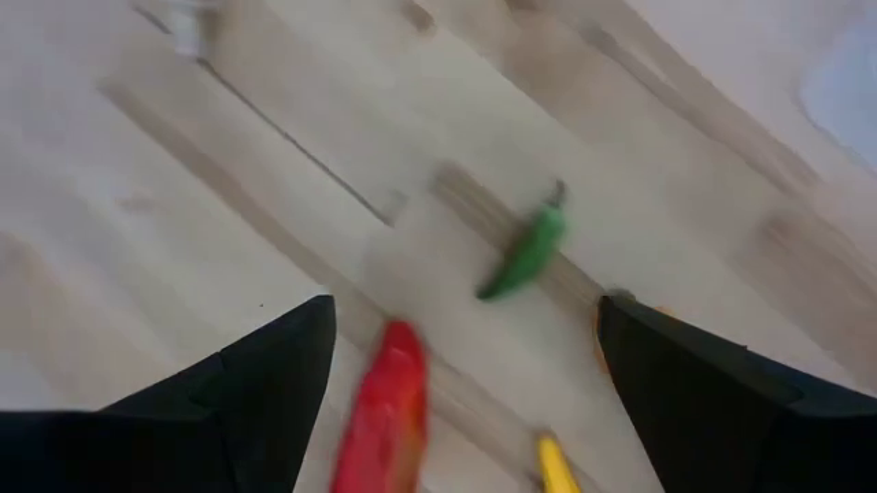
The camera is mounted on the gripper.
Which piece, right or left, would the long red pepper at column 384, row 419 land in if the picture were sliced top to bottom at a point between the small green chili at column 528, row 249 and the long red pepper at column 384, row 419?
left

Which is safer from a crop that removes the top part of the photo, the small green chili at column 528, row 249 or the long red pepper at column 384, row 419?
the long red pepper

